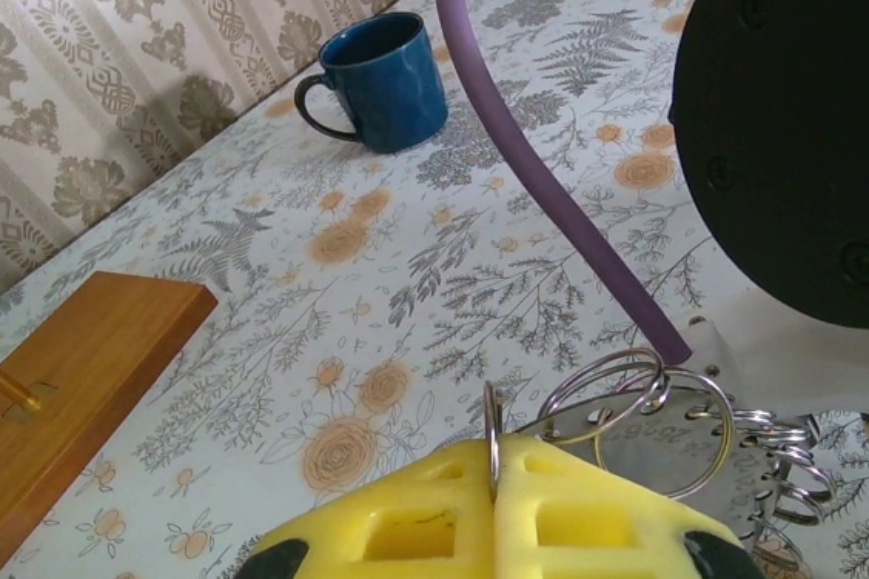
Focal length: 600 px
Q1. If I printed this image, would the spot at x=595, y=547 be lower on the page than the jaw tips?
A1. Yes.

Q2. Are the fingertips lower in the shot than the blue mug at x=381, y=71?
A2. Yes.

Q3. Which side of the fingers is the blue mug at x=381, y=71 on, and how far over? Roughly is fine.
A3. About 8 centimeters to the left.

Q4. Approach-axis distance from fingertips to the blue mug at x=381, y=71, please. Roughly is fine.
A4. 39 centimeters along the approach axis.

